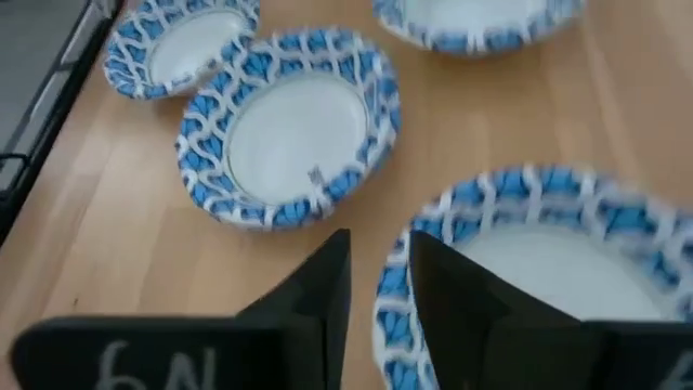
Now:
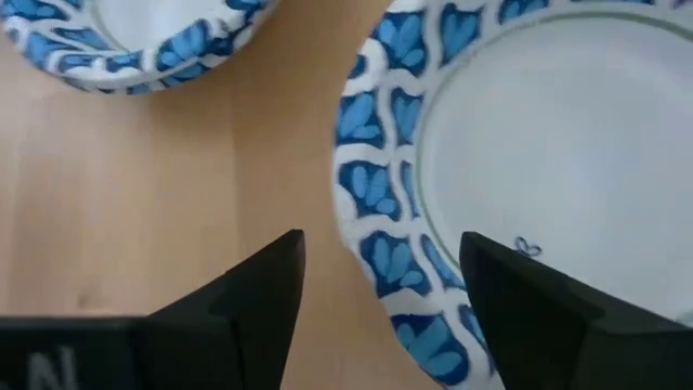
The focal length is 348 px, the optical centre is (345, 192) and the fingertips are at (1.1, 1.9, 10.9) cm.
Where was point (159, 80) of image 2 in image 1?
[270, 228]
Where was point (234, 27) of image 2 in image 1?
[324, 207]
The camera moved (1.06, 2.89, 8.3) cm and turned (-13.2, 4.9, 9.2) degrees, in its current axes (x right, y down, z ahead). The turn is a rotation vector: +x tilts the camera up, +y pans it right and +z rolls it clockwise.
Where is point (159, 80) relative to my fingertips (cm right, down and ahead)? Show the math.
Match in image 1: (270, 228)
Lens distortion: small
Corrected for the turn = (270, 228) rotated by (13.2, -4.9, -9.2) degrees = (239, 162)
Disparity in y = 162 - 80 = 82 px
Pixels from centre = 162 - 192 = -30 px
Depth = (focal length × move down - pixels from centre × move ahead) / disparity = (348 × 2.89 - (-30) × 8.3) / 82 = (1005.72 - (-249)) / 82 = 1254.72 / 82 = 15.3 cm
Right of the camera = (x - centre x) × depth / focal length = (159 - 345) × 15.3 / 348 = -8.2 cm
Down from the camera = (y - centre y) × depth / focal length = (80 - 192) × 15.3 / 348 = -4.9 cm
Offset = (right, down, depth) - fingertips = (-8.2, -4.9, 15.3) - (1.1, 1.9, 10.9) = (-9.3, -6.8, 4.4) cm
Would the fingertips close on that exact spot? no
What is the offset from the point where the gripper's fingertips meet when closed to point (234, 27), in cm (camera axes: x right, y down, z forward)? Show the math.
Match in image 1: (324, 207)
Lens distortion: small
Corrected for the turn = (324, 207) rotated by (13.2, -4.9, -9.2) degrees = (290, 132)
Disparity in y = 132 - 27 = 105 px
Pixels from centre = 132 - 192 = -60 px
Depth = (focal length × move down - pixels from centre × move ahead) / disparity = (348 × 2.89 - (-60) × 8.3) / 105 = (1005.72 - (-498)) / 105 = 1503.72 / 105 = 14.3 cm
Right of the camera = (x - centre x) × depth / focal length = (234 - 345) × 14.3 / 348 = -4.6 cm
Down from the camera = (y - centre y) × depth / focal length = (27 - 192) × 14.3 / 348 = -6.8 cm
Offset = (right, down, depth) - fingertips = (-4.6, -6.8, 14.3) - (1.1, 1.9, 10.9) = (-5.7, -8.7, 3.4) cm
Would the fingertips close on that exact spot? no
